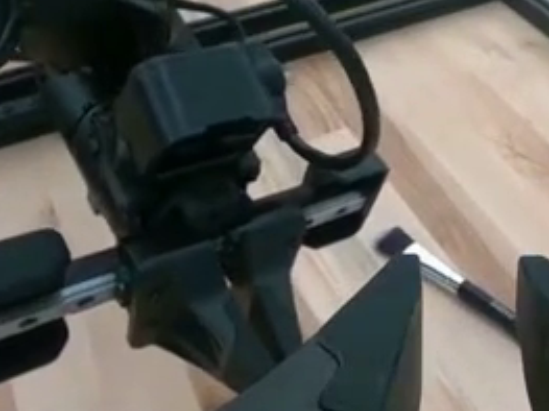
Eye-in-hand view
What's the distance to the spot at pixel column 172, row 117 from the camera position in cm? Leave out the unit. 24.4
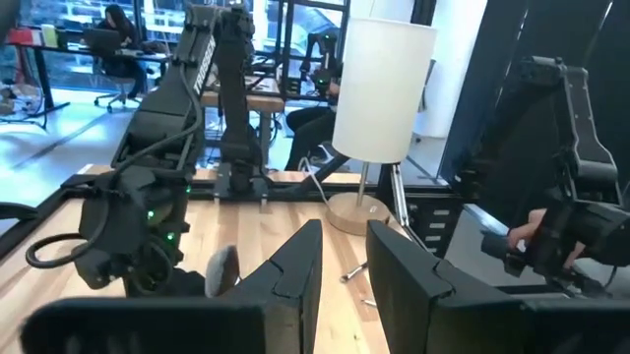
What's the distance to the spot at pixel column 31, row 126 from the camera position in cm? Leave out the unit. 334.2
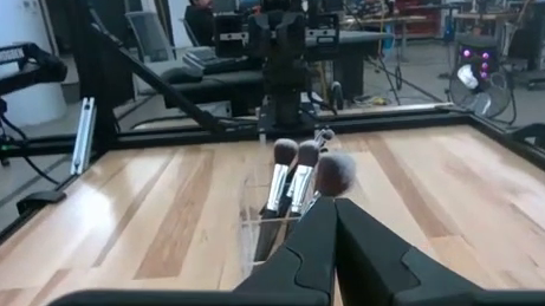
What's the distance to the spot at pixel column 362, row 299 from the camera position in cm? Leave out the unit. 7.5
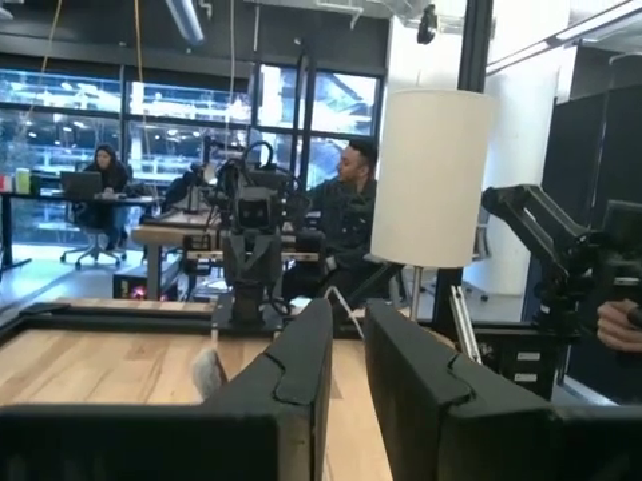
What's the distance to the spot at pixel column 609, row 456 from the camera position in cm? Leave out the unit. 3.7
